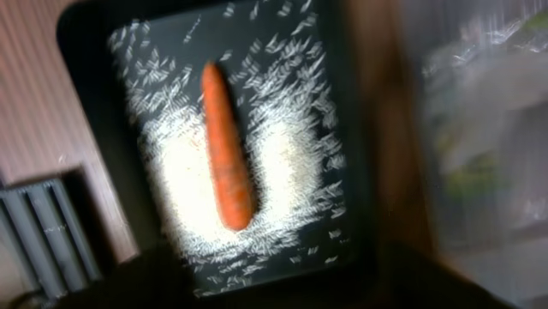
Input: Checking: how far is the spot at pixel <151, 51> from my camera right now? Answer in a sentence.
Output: The depth is 22.1 cm.
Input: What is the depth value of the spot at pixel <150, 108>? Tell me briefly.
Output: 23.0 cm from the camera.
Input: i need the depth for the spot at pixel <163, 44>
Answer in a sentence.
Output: It's 22.0 cm away.
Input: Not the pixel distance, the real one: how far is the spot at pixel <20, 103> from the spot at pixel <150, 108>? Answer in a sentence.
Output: That's roughly 10.6 cm.
